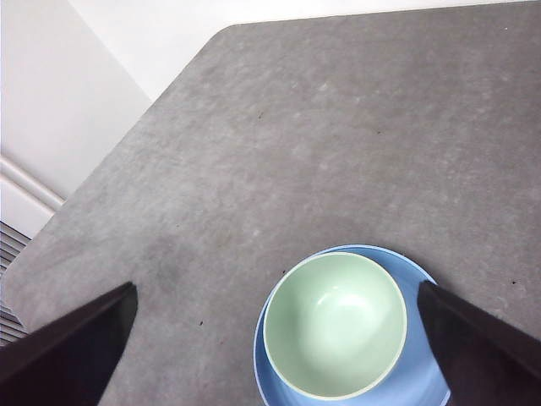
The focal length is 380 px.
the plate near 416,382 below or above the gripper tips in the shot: below
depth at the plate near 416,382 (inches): 13.6
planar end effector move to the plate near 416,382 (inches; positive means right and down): (+4.9, +8.1)
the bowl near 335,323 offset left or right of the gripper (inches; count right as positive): +2.4
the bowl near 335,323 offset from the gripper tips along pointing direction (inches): 8.8
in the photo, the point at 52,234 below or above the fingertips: above
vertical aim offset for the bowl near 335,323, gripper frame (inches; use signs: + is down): +7.6
